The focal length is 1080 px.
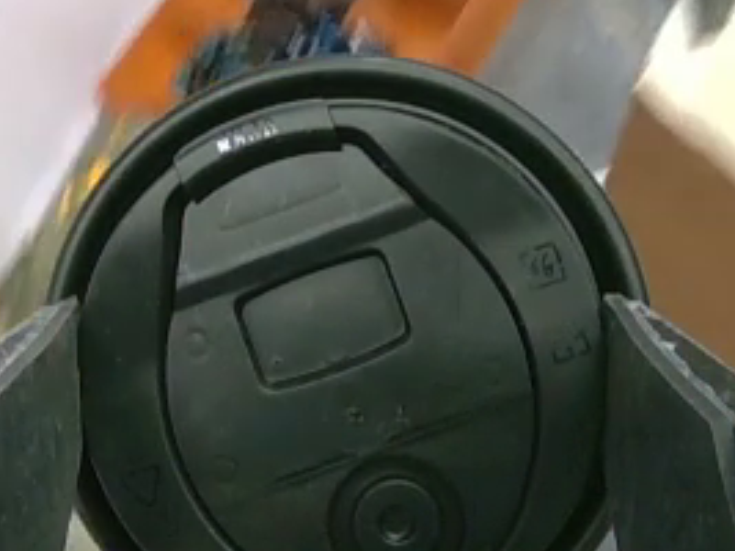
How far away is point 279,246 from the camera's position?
0.14 m

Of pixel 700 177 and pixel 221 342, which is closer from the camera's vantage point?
pixel 221 342

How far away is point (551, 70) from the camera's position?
0.75m

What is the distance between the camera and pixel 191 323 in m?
0.14

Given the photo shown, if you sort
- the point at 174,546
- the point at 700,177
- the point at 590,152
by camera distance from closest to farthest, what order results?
the point at 174,546 → the point at 700,177 → the point at 590,152

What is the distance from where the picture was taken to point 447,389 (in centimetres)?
13.8

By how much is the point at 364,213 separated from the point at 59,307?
0.04m

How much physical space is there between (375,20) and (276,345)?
690 mm

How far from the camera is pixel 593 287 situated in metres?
0.14

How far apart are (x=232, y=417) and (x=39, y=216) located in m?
0.76

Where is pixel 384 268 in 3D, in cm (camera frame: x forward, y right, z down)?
(13.9, 0.2, -0.1)

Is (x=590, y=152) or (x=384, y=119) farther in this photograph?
(x=590, y=152)

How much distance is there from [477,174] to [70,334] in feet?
0.18

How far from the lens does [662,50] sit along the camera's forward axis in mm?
359

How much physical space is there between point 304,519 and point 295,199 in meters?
0.04

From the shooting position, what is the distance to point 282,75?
5.50 inches

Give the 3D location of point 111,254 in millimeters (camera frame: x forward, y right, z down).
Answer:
(138, -33, -3)

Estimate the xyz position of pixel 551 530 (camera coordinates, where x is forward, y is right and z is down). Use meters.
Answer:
(0.138, 0.023, 0.032)

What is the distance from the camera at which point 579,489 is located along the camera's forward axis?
0.455 feet

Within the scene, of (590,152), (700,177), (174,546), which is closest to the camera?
(174,546)

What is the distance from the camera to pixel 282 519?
0.452 ft

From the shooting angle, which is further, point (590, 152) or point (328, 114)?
point (590, 152)

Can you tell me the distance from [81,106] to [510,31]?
0.36 meters
